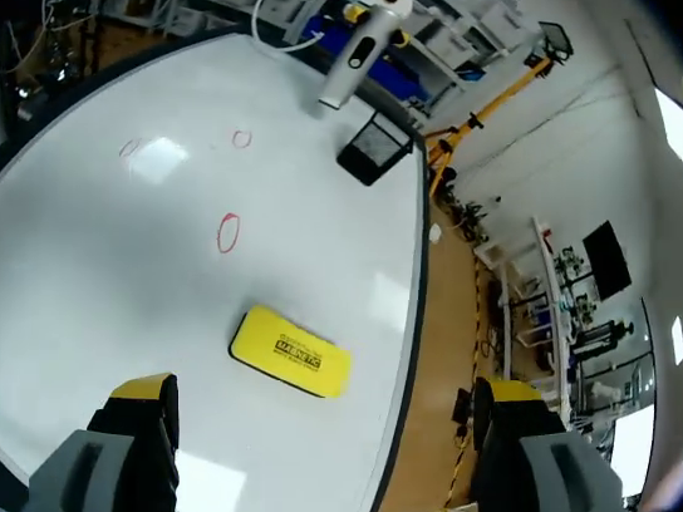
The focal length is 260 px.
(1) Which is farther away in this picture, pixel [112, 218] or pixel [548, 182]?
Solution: pixel [548, 182]
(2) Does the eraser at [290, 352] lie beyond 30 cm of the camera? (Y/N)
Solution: N
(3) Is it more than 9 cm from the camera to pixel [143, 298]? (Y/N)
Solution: Y
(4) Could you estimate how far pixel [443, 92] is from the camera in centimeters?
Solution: approximately 179.4 cm
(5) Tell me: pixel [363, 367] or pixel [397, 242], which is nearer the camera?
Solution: pixel [363, 367]
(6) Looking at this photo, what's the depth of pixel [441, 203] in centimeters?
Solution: approximately 241.8 cm
